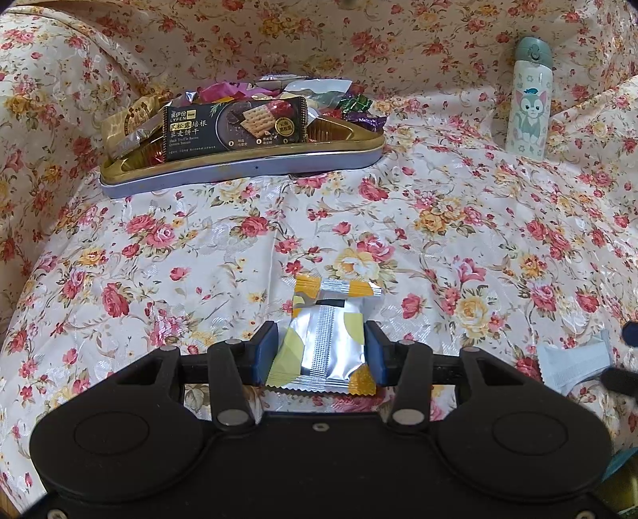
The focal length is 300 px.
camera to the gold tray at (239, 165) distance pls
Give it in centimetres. It's about 24.8 cm away.
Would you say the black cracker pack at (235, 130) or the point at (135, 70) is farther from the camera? I'd go with the point at (135, 70).
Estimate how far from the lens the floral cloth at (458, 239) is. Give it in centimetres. 22.3 cm from the camera.
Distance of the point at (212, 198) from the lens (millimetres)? It's roughly 246 mm from the lens.
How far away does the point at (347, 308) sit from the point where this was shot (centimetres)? 15.8 cm from the camera.
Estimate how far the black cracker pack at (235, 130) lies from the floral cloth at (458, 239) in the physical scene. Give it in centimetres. ~21.5 cm
